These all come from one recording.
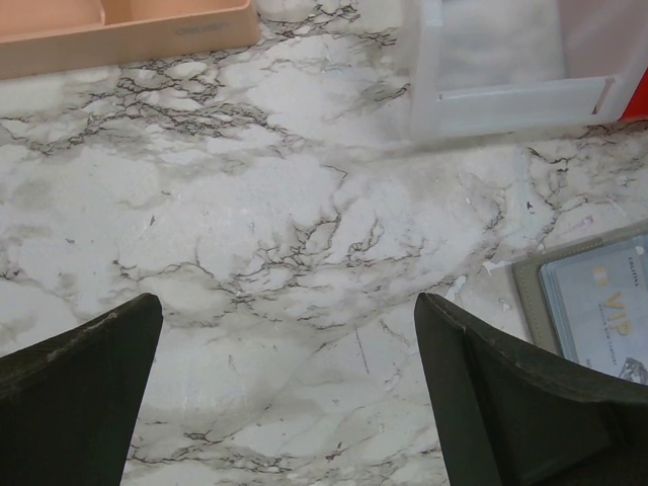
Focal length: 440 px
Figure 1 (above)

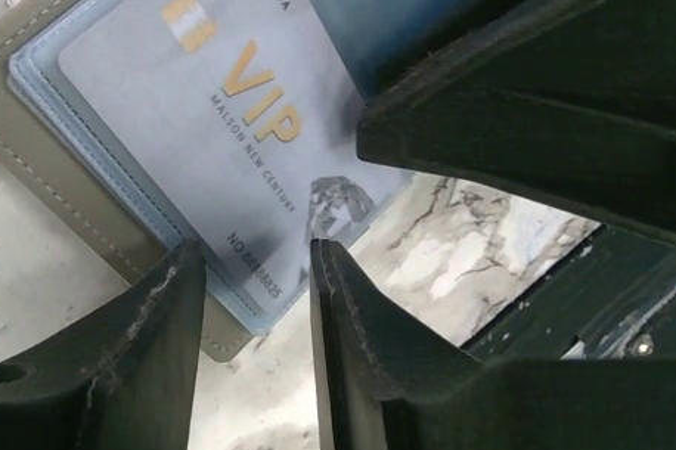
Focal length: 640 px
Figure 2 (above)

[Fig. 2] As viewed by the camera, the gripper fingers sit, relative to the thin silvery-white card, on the right.
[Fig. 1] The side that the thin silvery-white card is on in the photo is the right.
